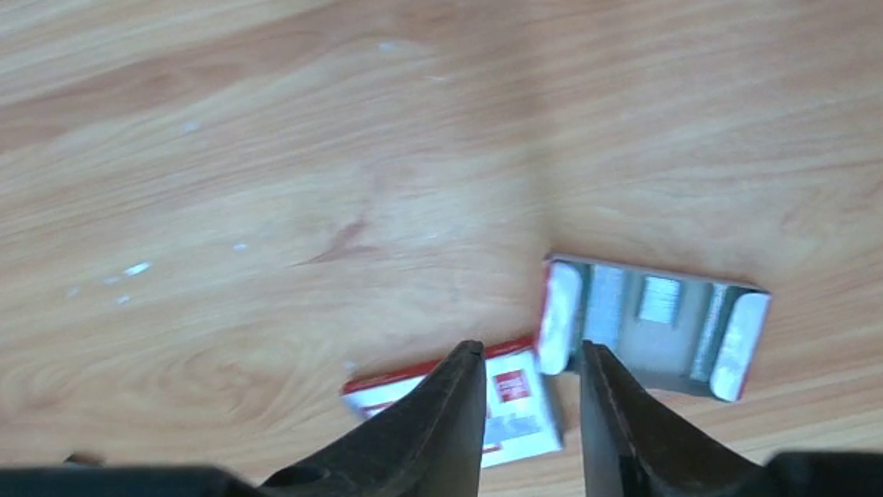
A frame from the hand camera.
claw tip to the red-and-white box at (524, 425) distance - 6.9 centimetres
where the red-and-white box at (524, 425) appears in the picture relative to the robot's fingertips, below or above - below
